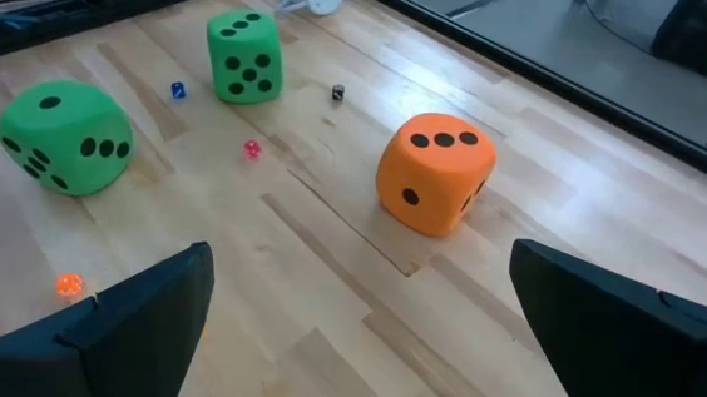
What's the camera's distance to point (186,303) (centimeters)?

Its depth is about 8.8cm.

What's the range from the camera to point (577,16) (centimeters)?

The depth is 274.1cm.

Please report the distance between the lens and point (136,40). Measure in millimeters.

Close to 557mm.

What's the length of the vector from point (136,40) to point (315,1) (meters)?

That's roughly 0.266m.

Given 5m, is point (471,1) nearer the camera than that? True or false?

true

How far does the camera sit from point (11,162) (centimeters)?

About 39.9cm from the camera.

